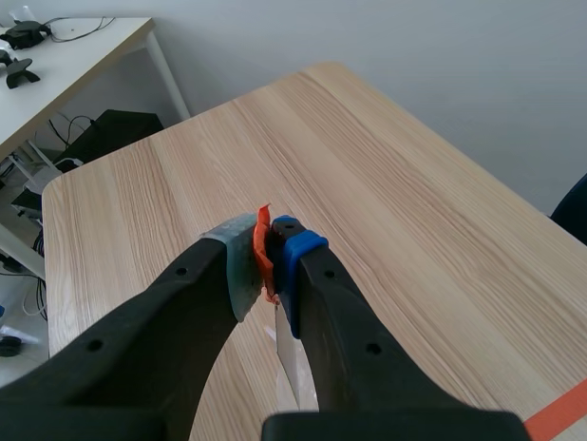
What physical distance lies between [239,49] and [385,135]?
2.215 feet

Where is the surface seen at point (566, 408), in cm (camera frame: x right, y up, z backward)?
(24.6, -16.9, -32.4)

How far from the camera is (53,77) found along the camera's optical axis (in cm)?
94.1

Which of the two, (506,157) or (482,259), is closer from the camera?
(482,259)

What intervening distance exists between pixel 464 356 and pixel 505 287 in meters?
0.096

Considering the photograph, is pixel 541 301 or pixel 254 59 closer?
pixel 541 301

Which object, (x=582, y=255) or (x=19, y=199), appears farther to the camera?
(x=19, y=199)

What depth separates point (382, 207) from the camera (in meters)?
0.504

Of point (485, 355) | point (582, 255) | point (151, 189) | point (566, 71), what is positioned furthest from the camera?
point (566, 71)

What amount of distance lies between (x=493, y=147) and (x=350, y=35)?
1.676 ft

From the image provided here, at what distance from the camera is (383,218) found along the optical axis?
494mm

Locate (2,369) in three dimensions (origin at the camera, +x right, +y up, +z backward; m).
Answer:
(-1.013, -0.518, -1.302)

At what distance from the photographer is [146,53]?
1.146m

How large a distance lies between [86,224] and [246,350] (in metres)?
0.348

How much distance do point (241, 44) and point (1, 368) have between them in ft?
4.474

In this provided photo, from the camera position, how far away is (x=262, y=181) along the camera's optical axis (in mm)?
576

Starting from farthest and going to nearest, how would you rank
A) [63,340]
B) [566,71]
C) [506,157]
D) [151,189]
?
[506,157]
[566,71]
[151,189]
[63,340]

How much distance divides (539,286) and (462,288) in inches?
3.20

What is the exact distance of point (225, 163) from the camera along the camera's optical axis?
0.618 meters

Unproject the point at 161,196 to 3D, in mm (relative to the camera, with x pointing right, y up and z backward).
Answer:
(-209, 38, -594)

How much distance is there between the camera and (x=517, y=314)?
383 mm

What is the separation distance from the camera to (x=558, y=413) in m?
0.322

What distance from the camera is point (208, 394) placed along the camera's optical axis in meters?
0.388
